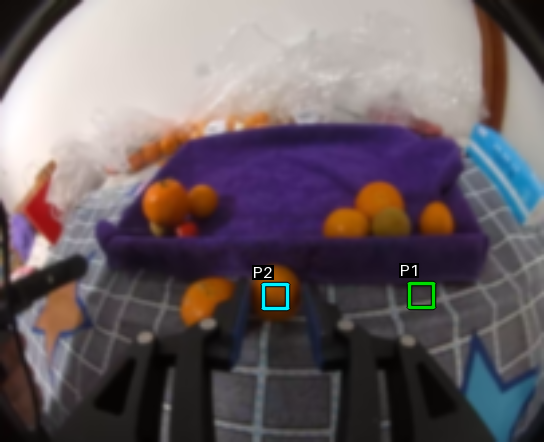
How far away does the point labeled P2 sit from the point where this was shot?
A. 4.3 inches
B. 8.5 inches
A. 4.3 inches

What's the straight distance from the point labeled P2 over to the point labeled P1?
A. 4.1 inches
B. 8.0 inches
A. 4.1 inches

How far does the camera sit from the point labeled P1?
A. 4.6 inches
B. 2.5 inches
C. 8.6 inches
A. 4.6 inches

